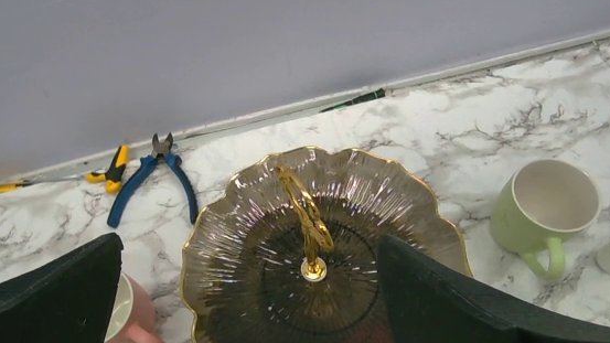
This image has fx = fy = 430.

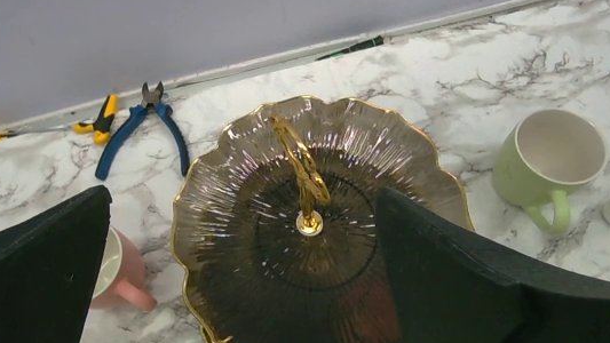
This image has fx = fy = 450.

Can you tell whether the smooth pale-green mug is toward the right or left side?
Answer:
right
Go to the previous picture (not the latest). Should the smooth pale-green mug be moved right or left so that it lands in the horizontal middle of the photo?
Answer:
left
